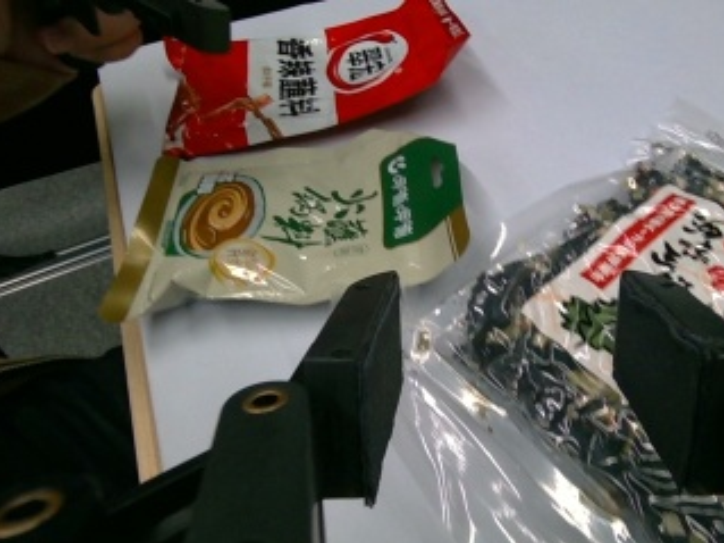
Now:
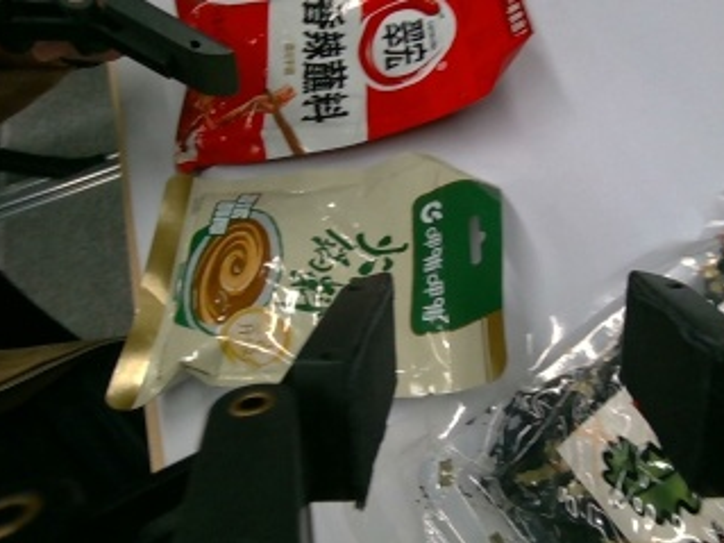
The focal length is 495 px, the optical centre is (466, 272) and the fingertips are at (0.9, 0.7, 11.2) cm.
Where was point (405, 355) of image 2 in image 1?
[380, 265]
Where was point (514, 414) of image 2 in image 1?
[479, 291]
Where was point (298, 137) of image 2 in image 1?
[277, 125]
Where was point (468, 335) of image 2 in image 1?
[434, 235]
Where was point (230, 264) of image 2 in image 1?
[217, 210]
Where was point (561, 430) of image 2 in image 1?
[522, 297]
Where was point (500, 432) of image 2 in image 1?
[468, 304]
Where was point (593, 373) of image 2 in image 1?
[545, 256]
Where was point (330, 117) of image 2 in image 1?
[304, 112]
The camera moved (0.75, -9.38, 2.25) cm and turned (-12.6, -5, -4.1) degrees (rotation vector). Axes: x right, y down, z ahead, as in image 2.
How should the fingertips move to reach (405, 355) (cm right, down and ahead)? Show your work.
In image 1: (380, 265)
Lens distortion: small
Without the rotation = (380, 265) rotated by (12.6, 5, 4.1) degrees = (427, 150)
Shift in y = 150 - 355 = -205 px
Pixels from centre = 150 - 272 = -122 px
Depth = (focal length * move down - pixels from centre * move ahead) / shift = (495 * (-9.38) - (-122) * 2.25) / (-205) = (-4643.1 - (-274.5)) / (-205) = -4368.6 / (-205) = 21.3 cm
Right of the camera = (x - centre x) * depth / focal length = (405 - 466) * 21.3 / 495 = -2.6 cm
Down from the camera = (y - centre y) * depth / focal length = (355 - 272) * 21.3 / 495 = 3.6 cm
Offset = (right, down, depth) - fingertips = (-2.6, 3.6, 21.3) - (0.9, 0.7, 11.2) = (-3.5, 2.9, 10.1) cm
Is that point where the fingertips would close? no
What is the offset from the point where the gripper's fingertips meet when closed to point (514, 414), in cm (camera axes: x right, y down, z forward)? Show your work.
In image 1: (479, 291)
Lens distortion: small
Without the rotation = (479, 291) rotated by (12.6, 5, 4.1) degrees = (526, 183)
Shift in y = 183 - 414 = -231 px
Pixels from centre = 183 - 272 = -89 px
Depth = (focal length * move down - pixels from centre * move ahead) / shift = (495 * (-9.38) - (-89) * 2.25) / (-231) = (-4643.1 - (-200.25)) / (-231) = -4442.85 / (-231) = 19.2 cm
Right of the camera = (x - centre x) * depth / focal length = (514 - 466) * 19.2 / 495 = 1.9 cm
Down from the camera = (y - centre y) * depth / focal length = (414 - 272) * 19.2 / 495 = 5.5 cm
Offset = (right, down, depth) - fingertips = (1.9, 5.5, 19.2) - (0.9, 0.7, 11.2) = (1.0, 4.8, 8.0) cm
Is that point where the fingertips would close? no
